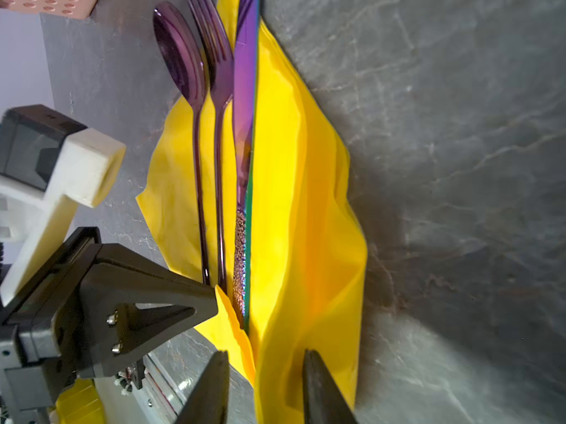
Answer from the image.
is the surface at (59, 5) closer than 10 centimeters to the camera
no
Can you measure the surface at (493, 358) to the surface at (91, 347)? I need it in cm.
19.4
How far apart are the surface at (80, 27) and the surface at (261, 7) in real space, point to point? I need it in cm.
33.7
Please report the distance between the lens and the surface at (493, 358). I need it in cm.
9.4
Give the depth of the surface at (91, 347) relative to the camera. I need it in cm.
15.8
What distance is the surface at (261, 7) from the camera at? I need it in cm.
13.2
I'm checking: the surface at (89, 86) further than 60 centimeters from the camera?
no
